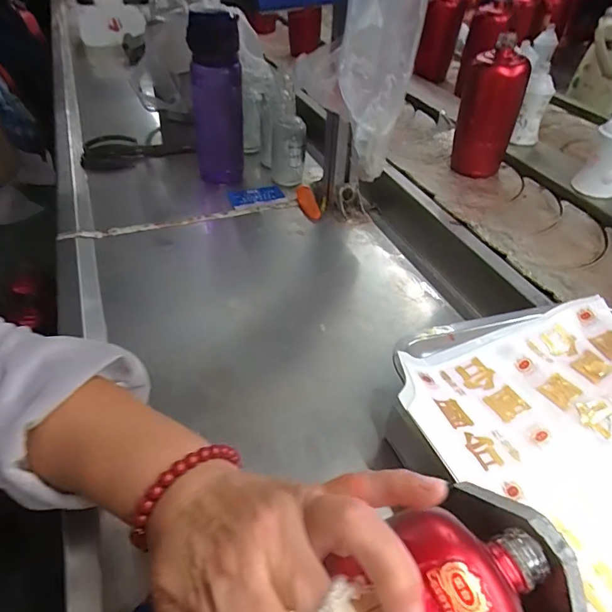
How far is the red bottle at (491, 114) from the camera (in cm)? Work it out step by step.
Edges: (510, 32), (468, 176)
True size ≈ 22.8 cm
Size in pixels = √((510 - 468)² + (176 - 32)²) = 150 px
Focal length ≈ 440 px
Depth = focal length × true size / size in pixels = 440 × 22.8 / 150 = 66.9 cm
